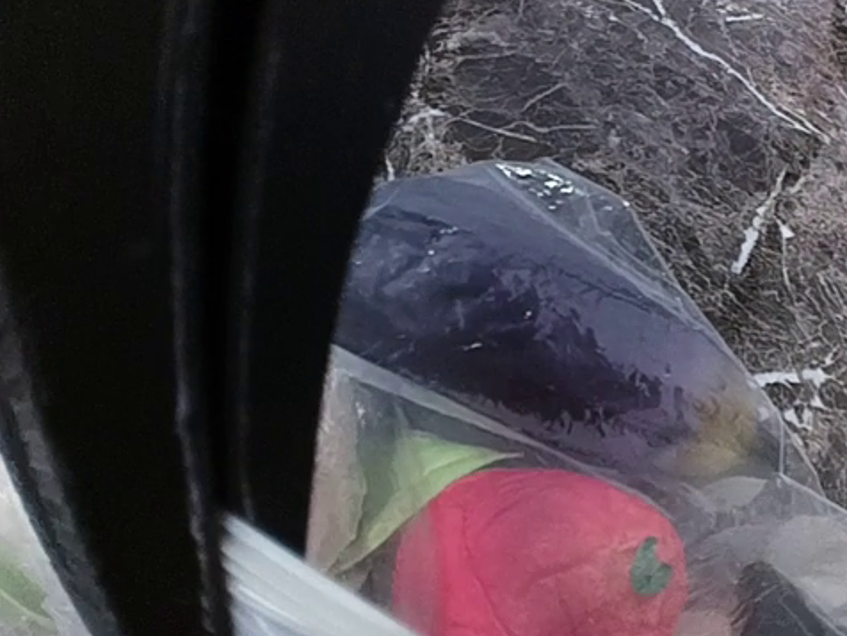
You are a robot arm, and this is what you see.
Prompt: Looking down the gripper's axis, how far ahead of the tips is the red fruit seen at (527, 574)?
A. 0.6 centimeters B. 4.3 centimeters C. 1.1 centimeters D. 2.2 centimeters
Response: D. 2.2 centimeters

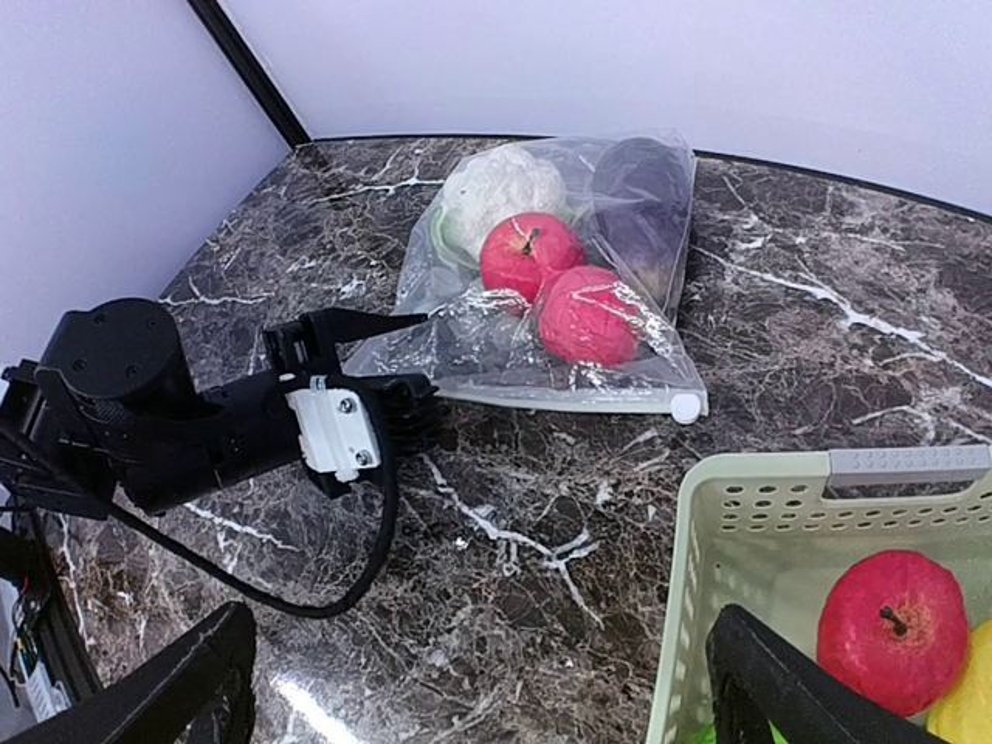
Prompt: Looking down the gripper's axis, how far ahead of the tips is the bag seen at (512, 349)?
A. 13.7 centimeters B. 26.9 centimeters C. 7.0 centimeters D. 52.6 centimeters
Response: B. 26.9 centimeters

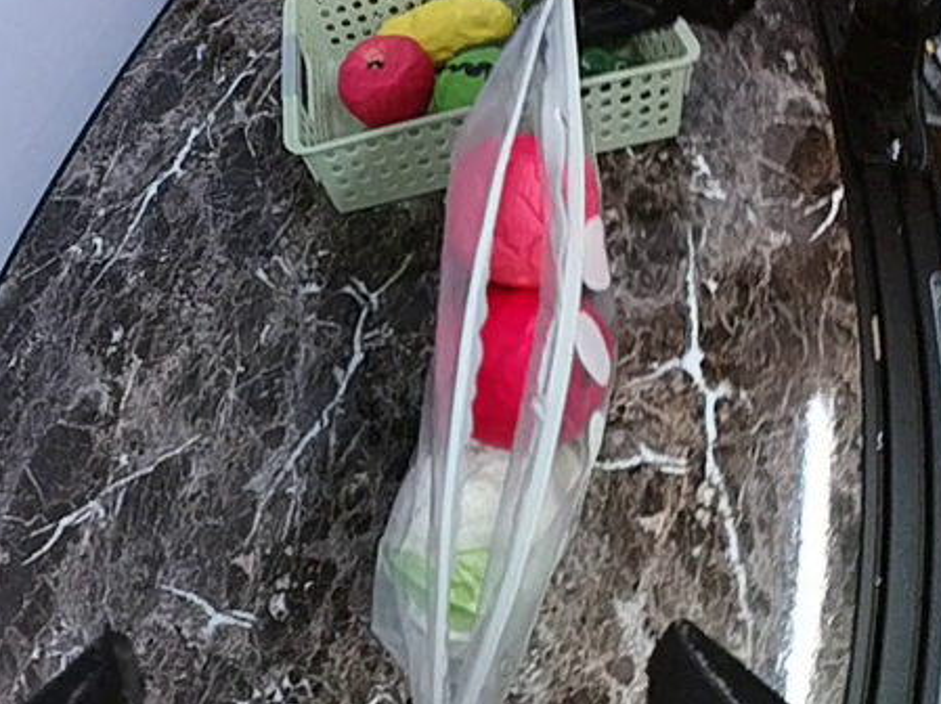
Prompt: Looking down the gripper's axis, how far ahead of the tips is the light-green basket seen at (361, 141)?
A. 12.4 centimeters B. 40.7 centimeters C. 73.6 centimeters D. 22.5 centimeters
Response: B. 40.7 centimeters

